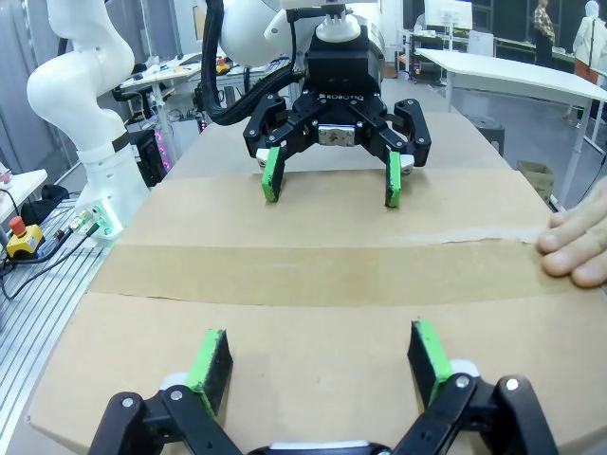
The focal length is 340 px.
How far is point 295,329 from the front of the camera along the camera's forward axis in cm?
15.4

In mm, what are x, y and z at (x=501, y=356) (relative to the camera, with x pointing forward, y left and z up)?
(128, -87, -54)

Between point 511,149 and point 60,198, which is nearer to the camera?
point 60,198

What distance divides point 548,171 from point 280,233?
227.1 centimetres

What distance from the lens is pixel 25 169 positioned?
2.507 metres

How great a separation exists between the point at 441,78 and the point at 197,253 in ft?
15.809

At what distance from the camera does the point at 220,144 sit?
0.641 metres

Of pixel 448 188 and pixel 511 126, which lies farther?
pixel 511 126

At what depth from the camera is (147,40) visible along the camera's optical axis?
4042 millimetres

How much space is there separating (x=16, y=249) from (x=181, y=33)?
17.067 ft

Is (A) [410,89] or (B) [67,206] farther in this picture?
(A) [410,89]

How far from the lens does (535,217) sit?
8.83 inches

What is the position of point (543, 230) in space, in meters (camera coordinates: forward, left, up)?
(0.212, -0.179, 0.004)

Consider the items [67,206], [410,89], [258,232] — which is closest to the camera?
[258,232]

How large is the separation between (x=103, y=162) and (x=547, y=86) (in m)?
1.599

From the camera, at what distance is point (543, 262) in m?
0.183

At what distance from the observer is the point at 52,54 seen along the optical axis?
8.226ft

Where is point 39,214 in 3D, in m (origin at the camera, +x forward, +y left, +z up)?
(0.855, 0.839, 0.067)

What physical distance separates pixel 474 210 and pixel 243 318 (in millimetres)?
184

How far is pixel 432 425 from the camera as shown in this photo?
7.7 centimetres

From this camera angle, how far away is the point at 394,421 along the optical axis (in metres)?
0.113

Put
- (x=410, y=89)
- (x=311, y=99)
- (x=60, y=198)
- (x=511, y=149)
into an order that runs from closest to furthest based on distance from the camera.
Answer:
(x=311, y=99)
(x=60, y=198)
(x=511, y=149)
(x=410, y=89)

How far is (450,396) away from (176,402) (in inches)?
3.18
